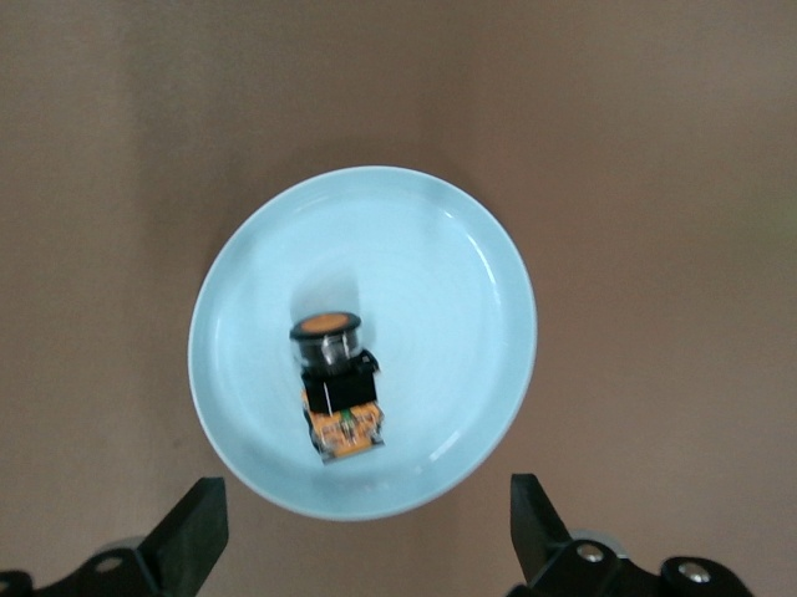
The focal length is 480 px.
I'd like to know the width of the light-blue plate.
18.5 centimeters
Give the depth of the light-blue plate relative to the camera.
25.6 centimeters
